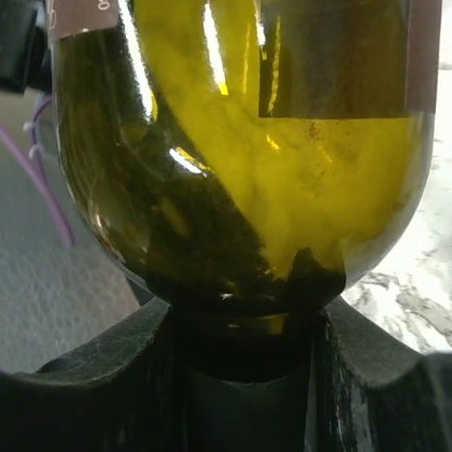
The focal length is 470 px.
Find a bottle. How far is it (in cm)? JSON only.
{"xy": [245, 62], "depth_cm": 7.3}
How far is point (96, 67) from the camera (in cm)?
7.7
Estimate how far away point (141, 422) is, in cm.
7.6
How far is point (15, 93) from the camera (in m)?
0.419
